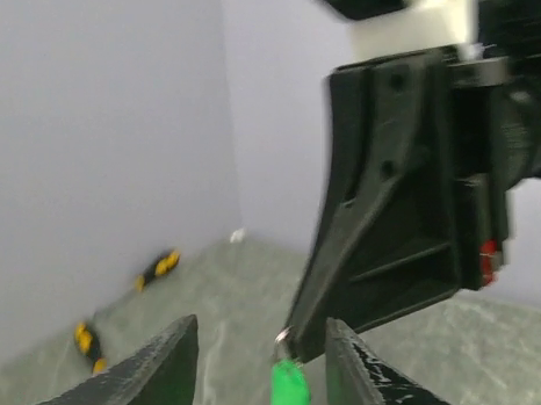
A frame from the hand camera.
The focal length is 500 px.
Relative to the end effector, the green tag falls on the right.
